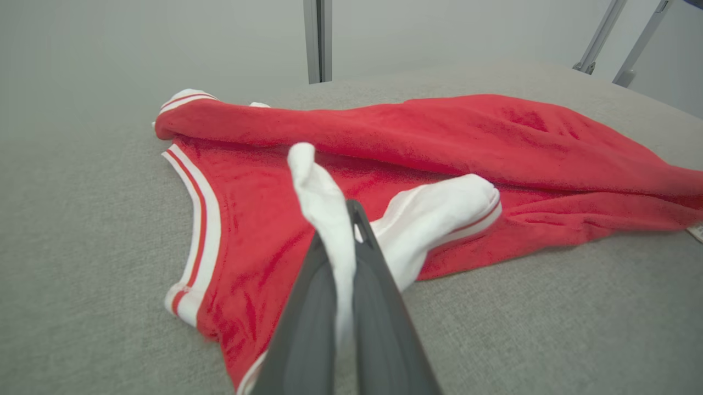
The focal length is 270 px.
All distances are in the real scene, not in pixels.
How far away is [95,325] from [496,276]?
0.227 m

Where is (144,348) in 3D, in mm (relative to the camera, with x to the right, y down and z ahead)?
(-102, 78, 127)

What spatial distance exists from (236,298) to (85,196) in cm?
16.7

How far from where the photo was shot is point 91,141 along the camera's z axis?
0.859ft

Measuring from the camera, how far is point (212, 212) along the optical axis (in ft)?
0.595

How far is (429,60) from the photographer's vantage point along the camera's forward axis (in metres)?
0.756

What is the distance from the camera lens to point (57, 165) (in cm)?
22.9

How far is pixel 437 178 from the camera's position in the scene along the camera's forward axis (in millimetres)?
209

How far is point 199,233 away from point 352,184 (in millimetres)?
108

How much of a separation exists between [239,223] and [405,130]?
142mm

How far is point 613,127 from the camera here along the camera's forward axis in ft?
1.038

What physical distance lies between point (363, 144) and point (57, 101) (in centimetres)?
67.5

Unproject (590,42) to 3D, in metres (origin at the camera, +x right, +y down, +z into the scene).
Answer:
(0.869, -0.544, 0.936)

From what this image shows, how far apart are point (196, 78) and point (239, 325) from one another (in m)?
0.605

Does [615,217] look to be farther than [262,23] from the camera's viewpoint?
No

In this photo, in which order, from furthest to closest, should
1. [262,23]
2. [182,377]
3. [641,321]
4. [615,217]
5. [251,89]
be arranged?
[251,89]
[262,23]
[615,217]
[641,321]
[182,377]

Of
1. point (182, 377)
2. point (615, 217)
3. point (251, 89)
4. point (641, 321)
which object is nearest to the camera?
point (182, 377)

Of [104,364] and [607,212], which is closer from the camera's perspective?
[104,364]

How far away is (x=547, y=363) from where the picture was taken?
0.132m

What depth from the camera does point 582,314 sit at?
5.93 inches

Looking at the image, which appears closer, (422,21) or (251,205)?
(251,205)

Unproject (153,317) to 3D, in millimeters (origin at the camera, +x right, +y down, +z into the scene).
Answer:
(-104, 67, 137)

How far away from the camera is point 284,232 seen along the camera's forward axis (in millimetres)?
170
